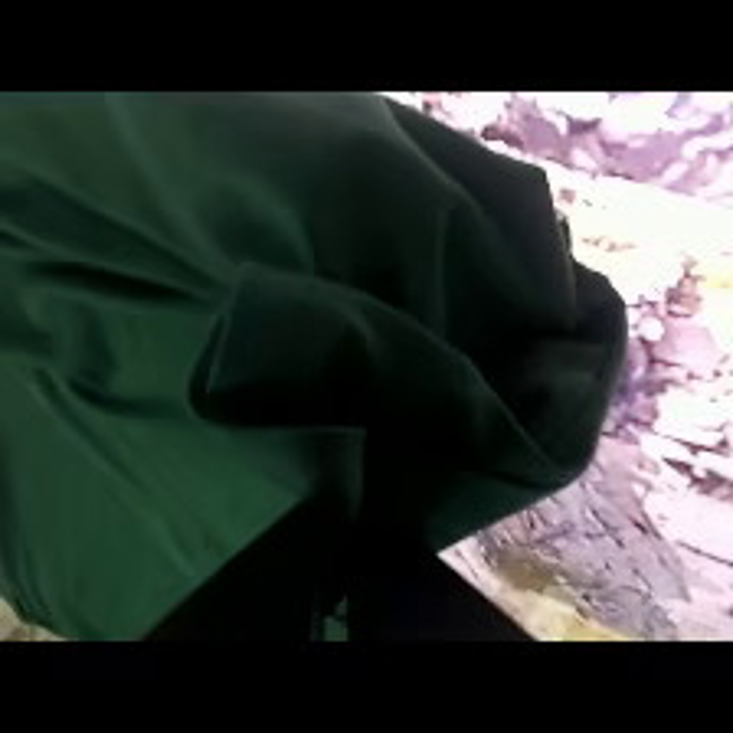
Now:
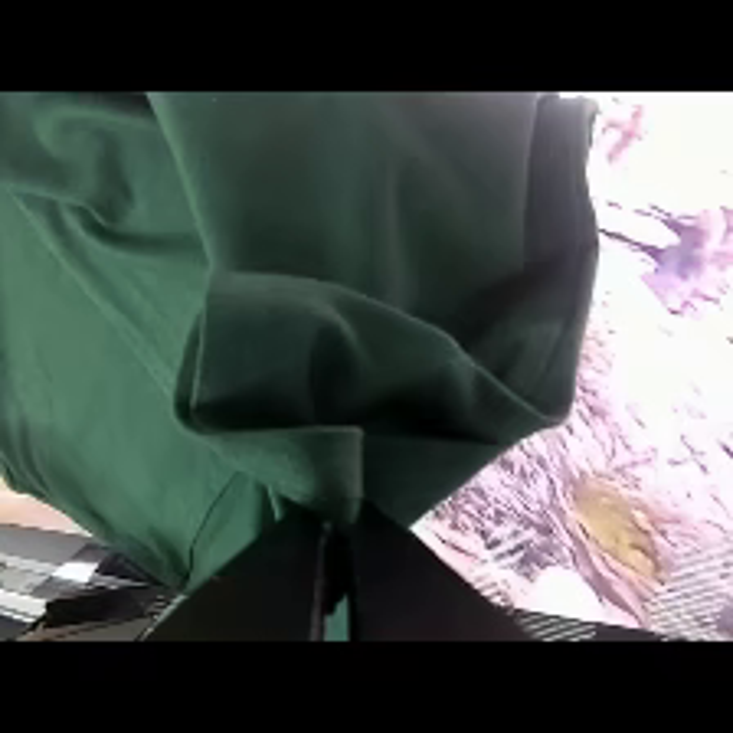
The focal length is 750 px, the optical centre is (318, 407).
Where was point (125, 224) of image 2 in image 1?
[113, 389]
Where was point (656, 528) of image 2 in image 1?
out of view
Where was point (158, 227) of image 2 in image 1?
[142, 391]
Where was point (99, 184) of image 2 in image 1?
[84, 352]
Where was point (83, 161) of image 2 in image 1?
[67, 331]
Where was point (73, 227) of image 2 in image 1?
[62, 390]
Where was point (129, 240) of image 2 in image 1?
[115, 403]
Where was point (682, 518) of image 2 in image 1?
out of view
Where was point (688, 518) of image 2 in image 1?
out of view
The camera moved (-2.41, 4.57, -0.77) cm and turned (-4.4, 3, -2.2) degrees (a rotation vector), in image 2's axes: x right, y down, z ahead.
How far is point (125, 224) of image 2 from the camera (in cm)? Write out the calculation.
Same point in image 1: (113, 389)
Lens distortion: small
With the camera's turn undone = (113, 389) rotated by (4.4, -3, 2.2) degrees = (71, 322)
Parallax in y = 322 − 224 = 98 px
Pixels from centre = 322 − 407 = -85 px
Depth = (focal length × move down − pixels from centre × move ahead) ÷ parallax = (750 × 4.57 − (-85) × (-0.77)) ÷ 98 = (3427.5 − 65.45) ÷ 98 = 3362.05 ÷ 98 = 34.3 cm
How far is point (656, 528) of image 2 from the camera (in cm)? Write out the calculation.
Same point in image 1: out of view, so can't triangulate
Depth ≈ 34.6 cm
